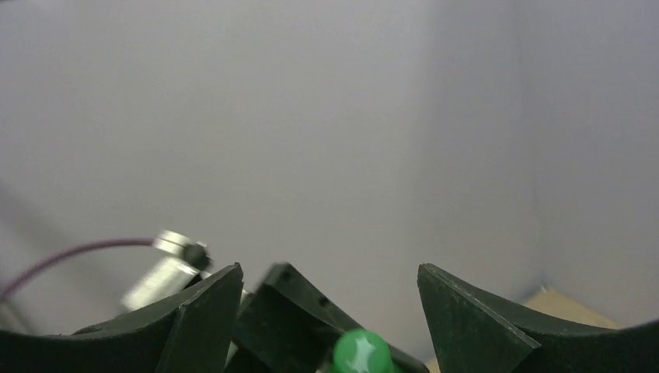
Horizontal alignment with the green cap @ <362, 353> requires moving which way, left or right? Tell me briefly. Right!
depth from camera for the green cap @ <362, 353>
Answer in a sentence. That's 17.8 cm.
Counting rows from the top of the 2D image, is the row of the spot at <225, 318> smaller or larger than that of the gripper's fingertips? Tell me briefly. The row number is larger for the spot at <225, 318>.
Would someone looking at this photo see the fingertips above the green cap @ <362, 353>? Yes.
